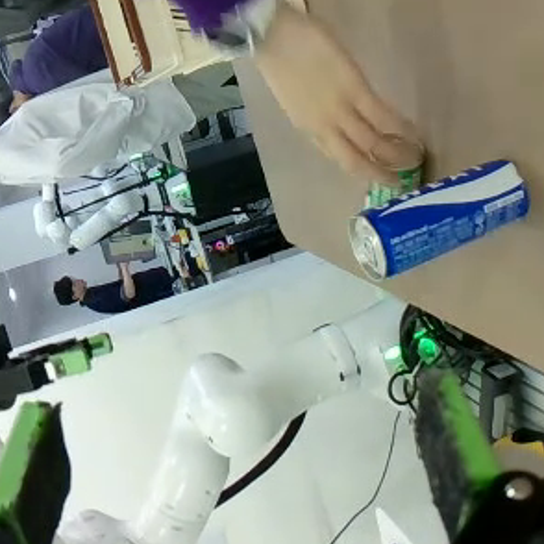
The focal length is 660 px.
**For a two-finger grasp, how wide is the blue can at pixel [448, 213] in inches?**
I'd say 2.0 inches.

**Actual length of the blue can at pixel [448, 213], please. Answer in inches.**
Best guess, 5.5 inches.

